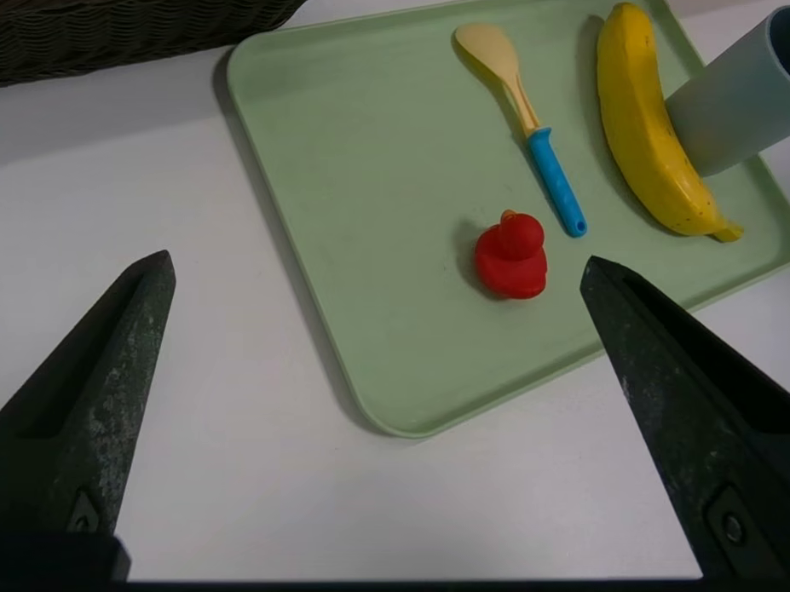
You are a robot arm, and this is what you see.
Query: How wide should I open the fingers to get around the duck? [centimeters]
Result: roughly 4.3 cm
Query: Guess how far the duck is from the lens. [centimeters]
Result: Somewhere near 32.4 cm.
